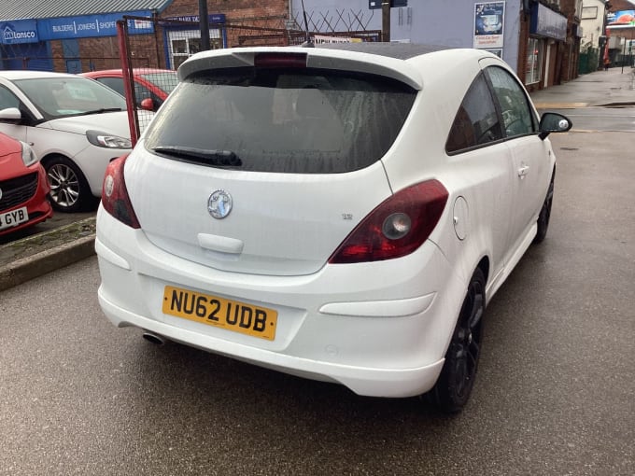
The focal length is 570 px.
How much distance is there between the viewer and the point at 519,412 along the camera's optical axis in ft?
8.73

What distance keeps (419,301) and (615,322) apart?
2092 millimetres

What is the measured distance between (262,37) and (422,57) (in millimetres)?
5803

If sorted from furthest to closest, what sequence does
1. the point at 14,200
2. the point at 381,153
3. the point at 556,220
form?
1. the point at 556,220
2. the point at 14,200
3. the point at 381,153

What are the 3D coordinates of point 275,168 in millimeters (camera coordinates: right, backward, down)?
(-168, -2252, -276)

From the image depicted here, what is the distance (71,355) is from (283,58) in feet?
6.86

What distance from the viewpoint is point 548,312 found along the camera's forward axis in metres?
3.74

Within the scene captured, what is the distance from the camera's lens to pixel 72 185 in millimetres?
6371

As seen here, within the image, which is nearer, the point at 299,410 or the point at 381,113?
the point at 381,113

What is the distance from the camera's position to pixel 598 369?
9.96 ft

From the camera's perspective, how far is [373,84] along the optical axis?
233cm

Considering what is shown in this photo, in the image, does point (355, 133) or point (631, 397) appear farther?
point (631, 397)

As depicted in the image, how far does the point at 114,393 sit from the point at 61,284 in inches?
71.2

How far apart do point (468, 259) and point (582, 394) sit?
100 centimetres

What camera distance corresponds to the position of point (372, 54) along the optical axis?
2.37m

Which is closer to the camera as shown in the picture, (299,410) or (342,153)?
(342,153)

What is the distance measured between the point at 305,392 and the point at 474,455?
87cm

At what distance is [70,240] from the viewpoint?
4.95 m

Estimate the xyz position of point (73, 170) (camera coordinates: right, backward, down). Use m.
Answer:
(-2.70, -6.29, -0.75)

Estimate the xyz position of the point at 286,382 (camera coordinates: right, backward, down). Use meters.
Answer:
(-0.16, -2.94, 0.75)

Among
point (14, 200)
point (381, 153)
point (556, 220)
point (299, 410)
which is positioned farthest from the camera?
point (556, 220)

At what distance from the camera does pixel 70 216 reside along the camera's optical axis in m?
6.30

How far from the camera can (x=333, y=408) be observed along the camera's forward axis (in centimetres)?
272
